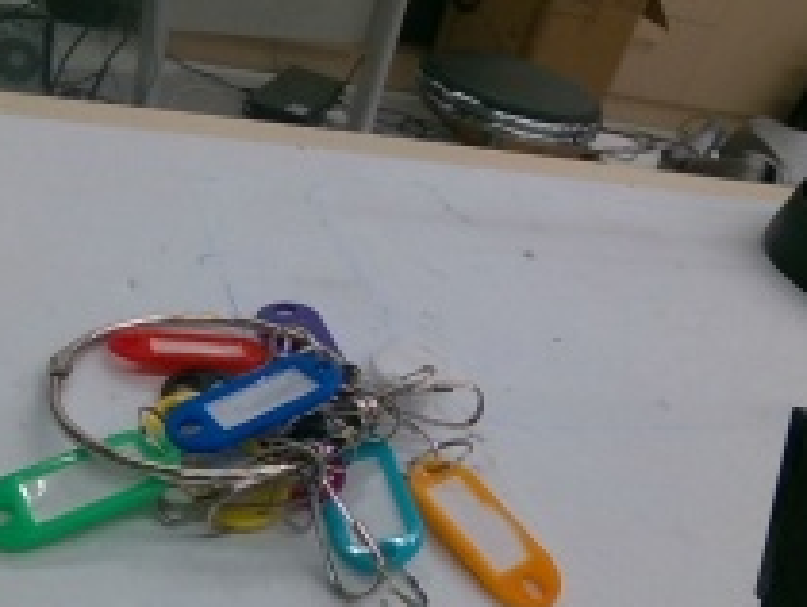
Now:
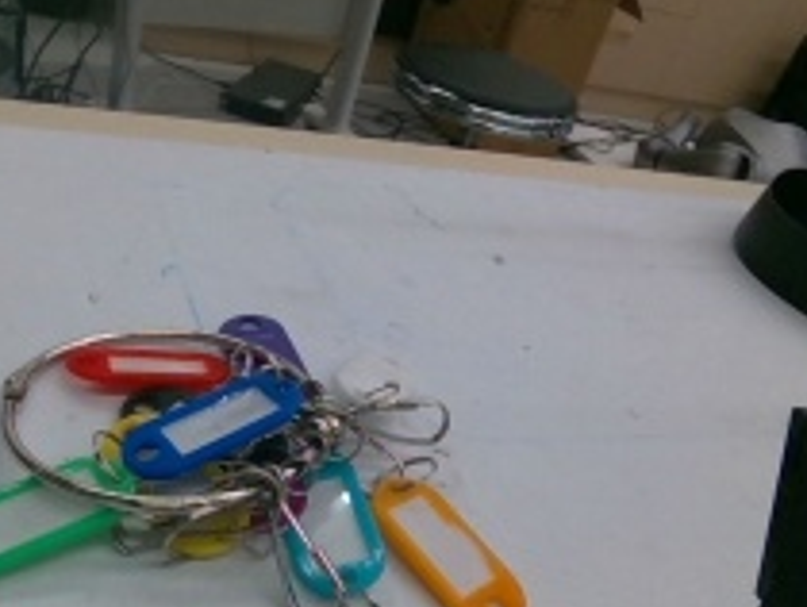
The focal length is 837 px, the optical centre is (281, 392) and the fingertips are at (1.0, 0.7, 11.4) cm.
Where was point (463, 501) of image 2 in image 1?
[497, 483]
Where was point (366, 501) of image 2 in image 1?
[403, 481]
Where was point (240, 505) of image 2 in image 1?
[281, 478]
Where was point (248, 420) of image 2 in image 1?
[288, 398]
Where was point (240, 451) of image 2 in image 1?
[280, 427]
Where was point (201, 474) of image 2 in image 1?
[243, 449]
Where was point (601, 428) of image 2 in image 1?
[633, 417]
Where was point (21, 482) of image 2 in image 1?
[67, 454]
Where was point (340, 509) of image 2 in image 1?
[377, 486]
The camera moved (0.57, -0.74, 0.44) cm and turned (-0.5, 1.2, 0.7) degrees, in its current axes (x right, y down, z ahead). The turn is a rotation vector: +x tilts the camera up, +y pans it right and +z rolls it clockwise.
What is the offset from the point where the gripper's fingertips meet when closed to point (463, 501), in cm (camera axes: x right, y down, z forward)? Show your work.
Same point in image 1: (497, 483)
Lens distortion: small
Corrected for the turn = (497, 483) rotated by (0.5, -1.2, -0.7) degrees = (479, 473)
Parallax in y = 473 - 501 = -28 px
Pixels from centre = 473 - 392 = 81 px
Depth = (focal length × move down - pixels from centre × move ahead) / parallax = (837 × (-0.74) - 81 × 0.44) / (-28) = (-619.38 - 35.64) / (-28) = -655.02 / (-28) = 23.4 cm
Right of the camera = (x - centre x) × depth / focal length = (463 - 281) × 23.4 / 837 = 5.1 cm
Down from the camera = (y - centre y) × depth / focal length = (501 - 392) × 23.4 / 837 = 3.0 cm
From the fingertips = (right, down, depth) - fingertips = (5.1, 3.0, 23.4) - (1.0, 0.7, 11.4) = (4.1, 2.3, 12.0) cm
If I closed now, would that point be between the fingertips? no
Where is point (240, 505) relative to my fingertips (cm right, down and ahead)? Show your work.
Same point in image 1: (281, 478)
Lens distortion: small
Corrected for the turn = (281, 478) rotated by (0.5, -1.2, -0.7) degrees = (264, 471)
Parallax in y = 471 - 505 = -34 px
Pixels from centre = 471 - 392 = 79 px
Depth = (focal length × move down - pixels from centre × move ahead) / parallax = (837 × (-0.74) - 79 × 0.44) / (-34) = (-619.38 - 34.76) / (-34) = -654.14 / (-34) = 19.2 cm
Right of the camera = (x - centre x) × depth / focal length = (240 - 281) × 19.2 / 837 = -0.9 cm
Down from the camera = (y - centre y) × depth / focal length = (505 - 392) × 19.2 / 837 = 2.6 cm
From the fingertips = (right, down, depth) - fingertips = (-0.9, 2.6, 19.2) - (1.0, 0.7, 11.4) = (-1.9, 1.9, 7.8) cm
If I closed now, would that point be between the fingertips? no
